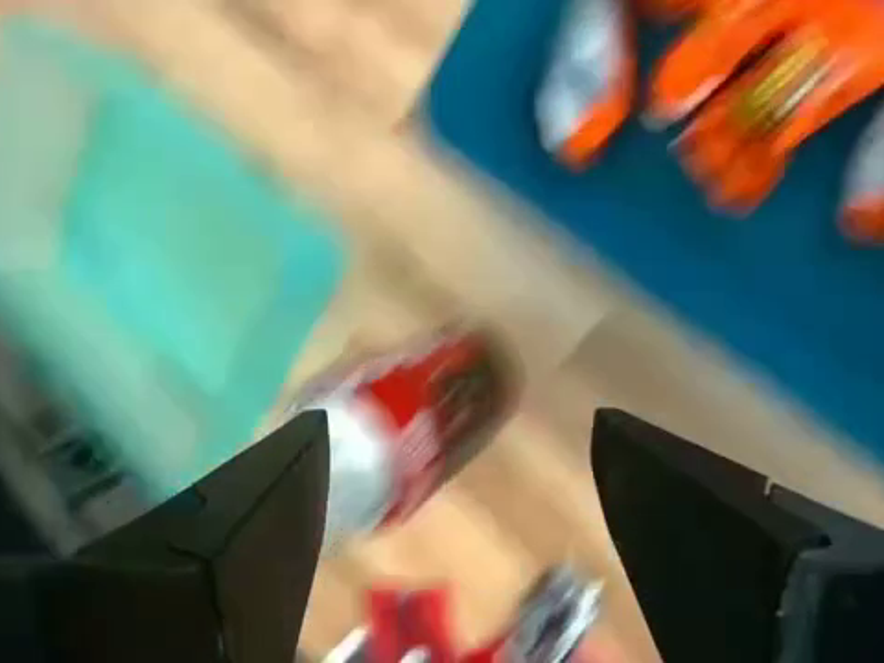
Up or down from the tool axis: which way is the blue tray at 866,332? To aim directly at the blue tray at 866,332, the end effector must shift, in its own frame, down.
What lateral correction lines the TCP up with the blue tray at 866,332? For the blue tray at 866,332: 16.7cm to the right.
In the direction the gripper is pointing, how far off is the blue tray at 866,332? Still 12.2cm.
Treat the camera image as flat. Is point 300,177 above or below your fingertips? Point 300,177 appears above the fingertips in the camera image.
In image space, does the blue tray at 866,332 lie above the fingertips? Yes.
